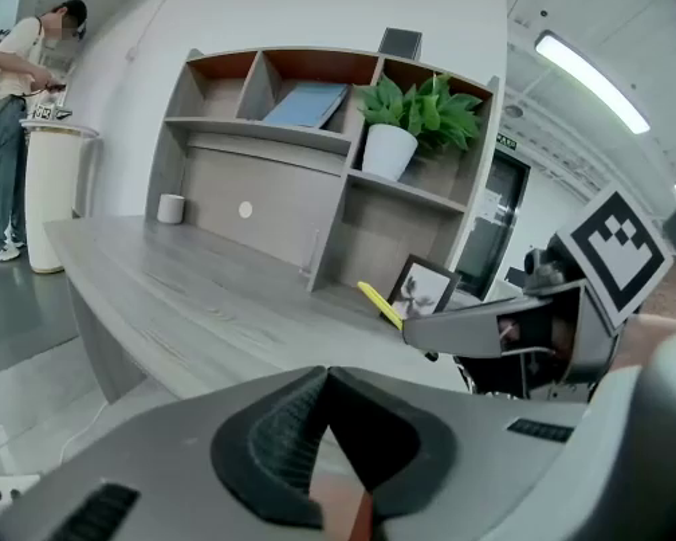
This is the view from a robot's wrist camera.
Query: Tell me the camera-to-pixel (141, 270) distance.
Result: 27.3 cm.
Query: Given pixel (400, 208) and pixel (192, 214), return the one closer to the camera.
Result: Pixel (400, 208).
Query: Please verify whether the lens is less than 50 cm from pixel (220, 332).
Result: Yes.
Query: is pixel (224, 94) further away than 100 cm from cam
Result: No.
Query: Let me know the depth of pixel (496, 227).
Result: 276.1 cm.
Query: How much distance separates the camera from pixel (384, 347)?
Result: 33.6 cm.
